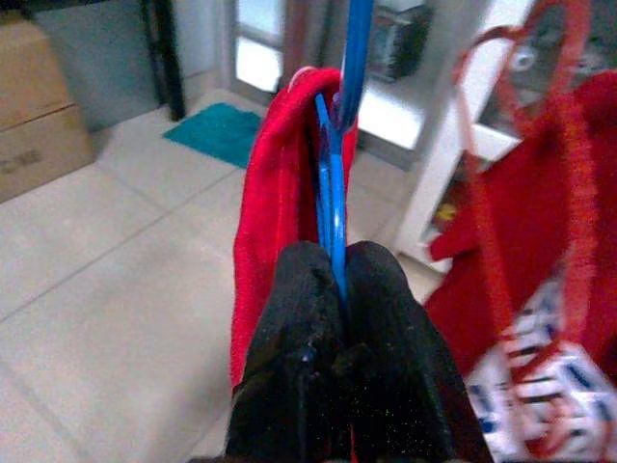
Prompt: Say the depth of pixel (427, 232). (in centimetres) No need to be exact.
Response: Pixel (427, 232) sits about 105 cm away.

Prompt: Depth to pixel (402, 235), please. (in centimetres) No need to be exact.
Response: Roughly 107 cm.

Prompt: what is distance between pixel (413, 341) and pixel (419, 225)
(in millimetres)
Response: My estimate is 988 mm.

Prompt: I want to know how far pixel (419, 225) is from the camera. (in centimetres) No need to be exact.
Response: Depth: 101 cm.

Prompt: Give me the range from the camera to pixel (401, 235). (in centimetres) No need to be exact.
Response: Maybe 107 cm.

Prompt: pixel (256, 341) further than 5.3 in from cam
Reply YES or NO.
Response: NO

